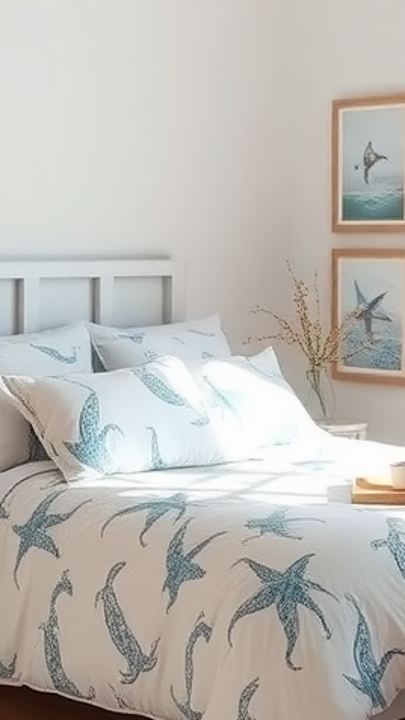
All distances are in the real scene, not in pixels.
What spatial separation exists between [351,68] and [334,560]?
290cm

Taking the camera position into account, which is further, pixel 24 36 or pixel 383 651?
pixel 24 36

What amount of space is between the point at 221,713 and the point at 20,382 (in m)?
1.37

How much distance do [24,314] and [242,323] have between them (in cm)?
113

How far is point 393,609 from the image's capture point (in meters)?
3.13

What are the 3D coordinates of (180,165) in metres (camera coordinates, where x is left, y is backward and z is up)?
(0.08, -5.40, 0.71)

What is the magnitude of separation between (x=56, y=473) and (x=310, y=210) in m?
2.13

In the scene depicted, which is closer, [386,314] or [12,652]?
[12,652]

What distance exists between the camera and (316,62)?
568 cm

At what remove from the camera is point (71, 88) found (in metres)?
5.00

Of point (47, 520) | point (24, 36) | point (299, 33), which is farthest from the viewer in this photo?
point (299, 33)

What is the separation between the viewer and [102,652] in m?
3.43

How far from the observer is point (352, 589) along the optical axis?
10.1 ft

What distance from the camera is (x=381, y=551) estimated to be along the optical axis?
10.5 ft

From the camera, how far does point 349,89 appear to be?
556 centimetres

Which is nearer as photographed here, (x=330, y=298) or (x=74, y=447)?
(x=74, y=447)

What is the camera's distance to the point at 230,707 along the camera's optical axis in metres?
3.00

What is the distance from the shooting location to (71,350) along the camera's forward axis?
4.61 m

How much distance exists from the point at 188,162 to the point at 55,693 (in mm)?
2283

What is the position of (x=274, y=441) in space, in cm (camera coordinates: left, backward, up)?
(-22, -447, -24)

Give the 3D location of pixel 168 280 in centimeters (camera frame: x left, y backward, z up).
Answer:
(12, -532, 29)

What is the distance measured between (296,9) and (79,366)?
1.96m

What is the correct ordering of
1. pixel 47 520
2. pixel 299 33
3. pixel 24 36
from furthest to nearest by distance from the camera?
pixel 299 33
pixel 24 36
pixel 47 520
